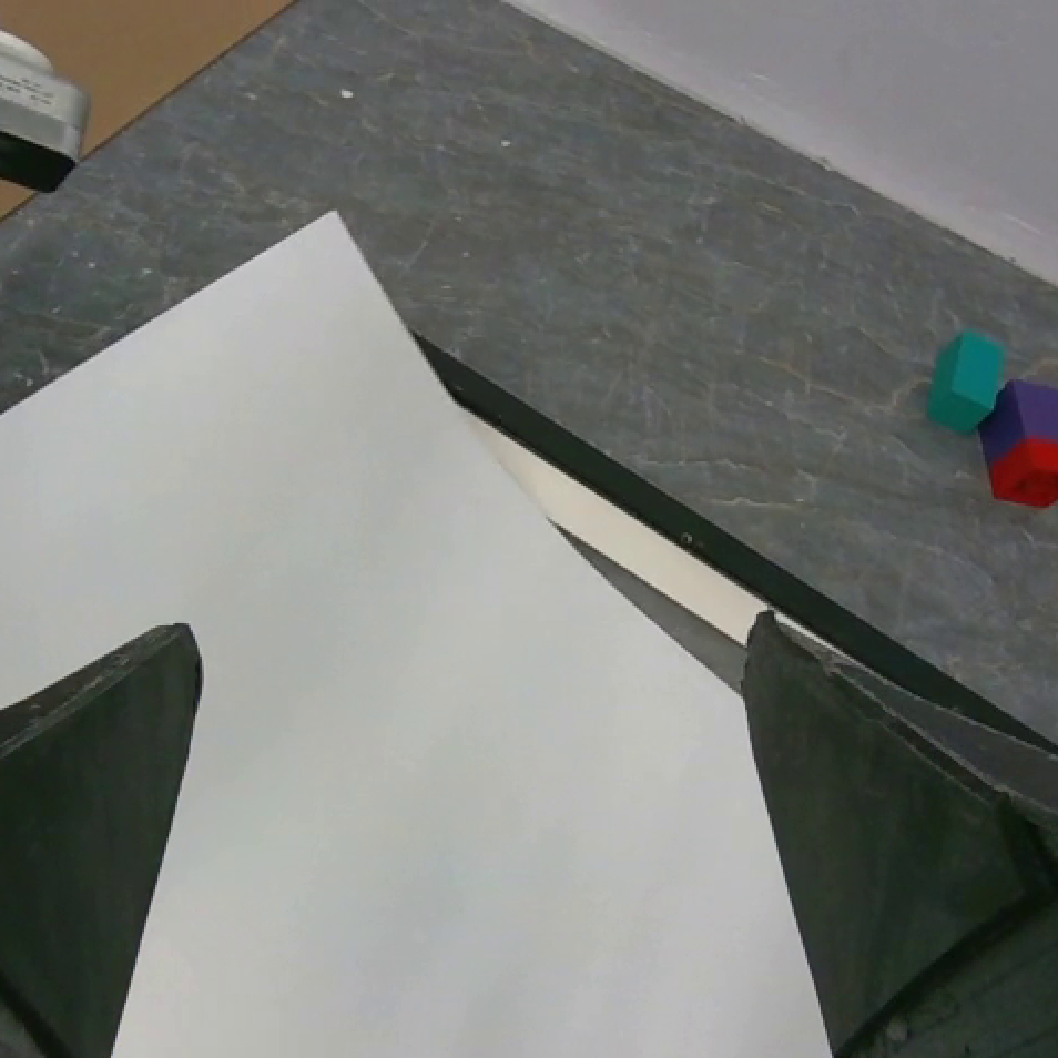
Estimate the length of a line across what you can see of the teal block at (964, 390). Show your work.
Physical size ≈ 5.6 cm
Opposite edges: (955, 429), (979, 333)
Size in pixels = √((979 − 955)² + (429 − 333)²) = 99 px
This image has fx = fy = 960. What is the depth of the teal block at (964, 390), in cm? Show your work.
Distance from the camera = focal length × physical size / size in pixels = 960 × 5.6 / 99 = 54.3 cm
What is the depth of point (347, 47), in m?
0.582
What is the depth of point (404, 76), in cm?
57.9
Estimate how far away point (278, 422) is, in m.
0.375
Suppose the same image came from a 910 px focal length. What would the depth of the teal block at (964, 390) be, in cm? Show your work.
Distance from the camera = focal length × physical size / size in pixels = 910 × 5.6 / 99 = 51.5 cm
